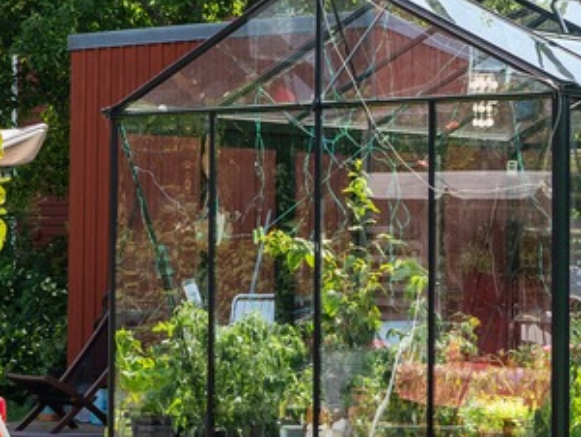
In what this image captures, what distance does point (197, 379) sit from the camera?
32.4ft

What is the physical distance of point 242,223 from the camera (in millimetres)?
9810

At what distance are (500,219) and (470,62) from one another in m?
0.76

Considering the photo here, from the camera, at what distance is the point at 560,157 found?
8.65 meters

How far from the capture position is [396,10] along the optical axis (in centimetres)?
947

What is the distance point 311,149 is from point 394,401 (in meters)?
1.33

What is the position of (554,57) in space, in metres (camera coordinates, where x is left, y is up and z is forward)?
(-1.23, 0.75, 9.15)

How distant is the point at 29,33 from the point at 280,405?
8121 mm

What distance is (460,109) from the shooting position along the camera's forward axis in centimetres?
901

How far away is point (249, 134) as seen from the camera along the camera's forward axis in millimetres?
9848

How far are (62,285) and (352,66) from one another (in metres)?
7.79

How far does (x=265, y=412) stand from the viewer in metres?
9.65

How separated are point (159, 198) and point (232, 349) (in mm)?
917

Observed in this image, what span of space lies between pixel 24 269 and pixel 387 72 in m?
8.24

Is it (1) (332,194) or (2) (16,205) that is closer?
(1) (332,194)

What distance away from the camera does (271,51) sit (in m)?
9.87

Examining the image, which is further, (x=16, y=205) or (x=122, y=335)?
(x=16, y=205)

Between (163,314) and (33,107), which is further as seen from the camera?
(33,107)

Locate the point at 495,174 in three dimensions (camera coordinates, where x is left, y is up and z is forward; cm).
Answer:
(-92, 20, 886)

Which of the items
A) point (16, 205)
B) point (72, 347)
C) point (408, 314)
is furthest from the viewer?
point (16, 205)

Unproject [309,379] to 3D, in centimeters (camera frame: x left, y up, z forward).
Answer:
(-9, -78, 948)

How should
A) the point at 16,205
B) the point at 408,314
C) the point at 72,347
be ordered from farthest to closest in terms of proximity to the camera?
the point at 16,205 > the point at 72,347 > the point at 408,314

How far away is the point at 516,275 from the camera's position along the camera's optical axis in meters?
8.76
